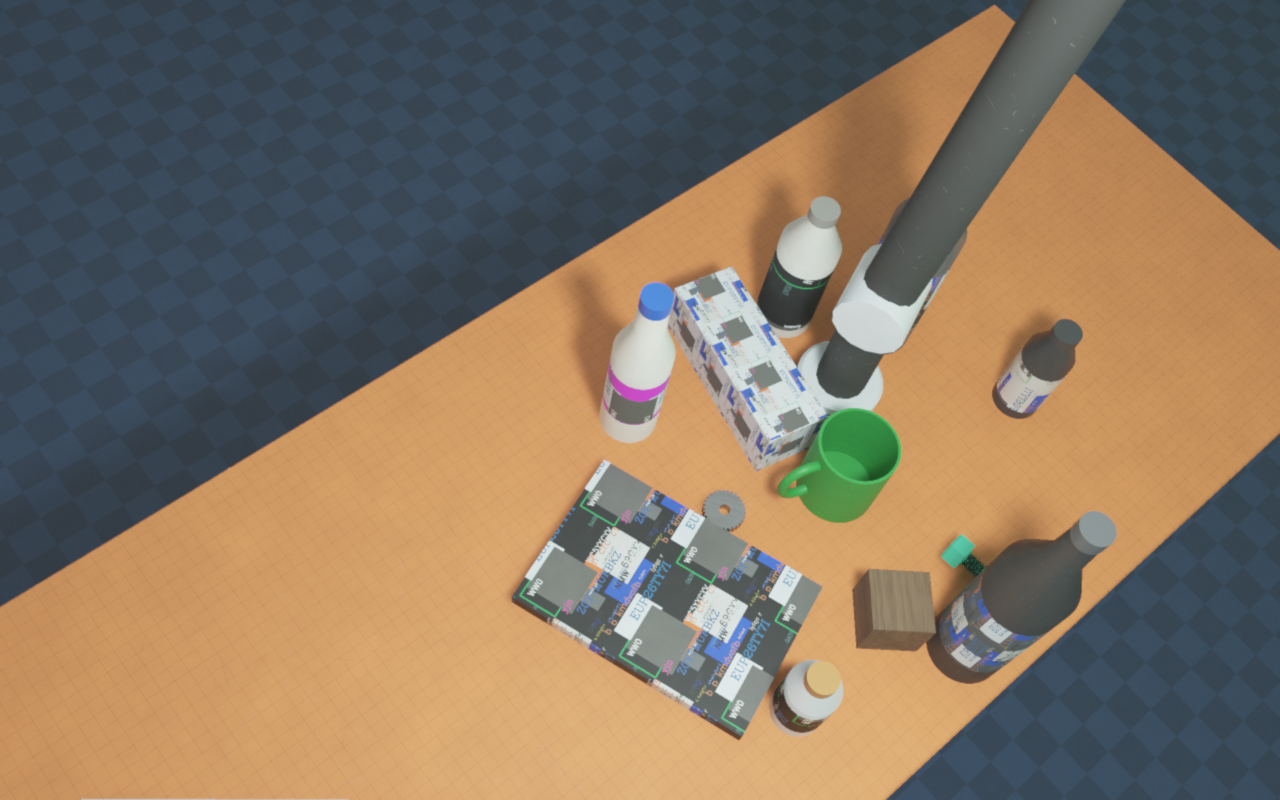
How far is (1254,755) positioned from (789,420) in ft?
3.732

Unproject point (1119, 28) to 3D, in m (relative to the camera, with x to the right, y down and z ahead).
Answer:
(0.999, -0.774, 2.613)

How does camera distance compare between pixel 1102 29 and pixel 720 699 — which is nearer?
pixel 1102 29

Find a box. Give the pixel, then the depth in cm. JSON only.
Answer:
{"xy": [745, 368], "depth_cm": 127.1}

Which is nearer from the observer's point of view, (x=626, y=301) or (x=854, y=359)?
(x=854, y=359)

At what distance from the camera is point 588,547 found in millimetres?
1216

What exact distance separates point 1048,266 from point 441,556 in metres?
0.781

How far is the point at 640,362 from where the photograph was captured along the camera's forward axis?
45.71 inches

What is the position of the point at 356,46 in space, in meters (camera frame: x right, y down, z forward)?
(-0.529, -0.660, 2.342)

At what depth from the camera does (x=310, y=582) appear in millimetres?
1183

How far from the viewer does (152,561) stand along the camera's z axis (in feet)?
3.854

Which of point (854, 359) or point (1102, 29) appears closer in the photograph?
point (1102, 29)

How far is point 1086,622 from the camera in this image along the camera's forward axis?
6.449 feet

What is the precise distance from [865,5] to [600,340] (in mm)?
1502

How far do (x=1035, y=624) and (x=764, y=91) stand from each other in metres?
1.567

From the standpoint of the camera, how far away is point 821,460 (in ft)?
3.962

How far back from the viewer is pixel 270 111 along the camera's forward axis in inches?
88.43

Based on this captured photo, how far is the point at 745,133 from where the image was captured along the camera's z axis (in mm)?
2355
